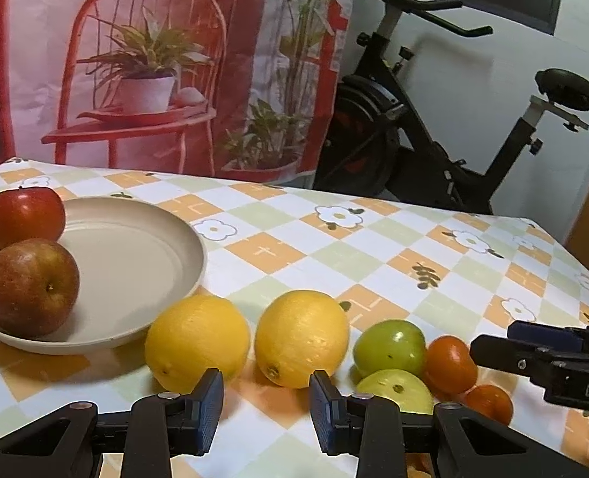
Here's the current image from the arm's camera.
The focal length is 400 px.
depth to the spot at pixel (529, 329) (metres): 0.246
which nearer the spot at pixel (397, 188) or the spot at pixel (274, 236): spot at pixel (274, 236)
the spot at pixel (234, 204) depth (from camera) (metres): 0.447
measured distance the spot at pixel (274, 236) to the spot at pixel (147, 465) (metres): 0.341
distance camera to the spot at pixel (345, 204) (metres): 0.510
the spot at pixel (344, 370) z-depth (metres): 0.259
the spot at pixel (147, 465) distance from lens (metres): 0.065
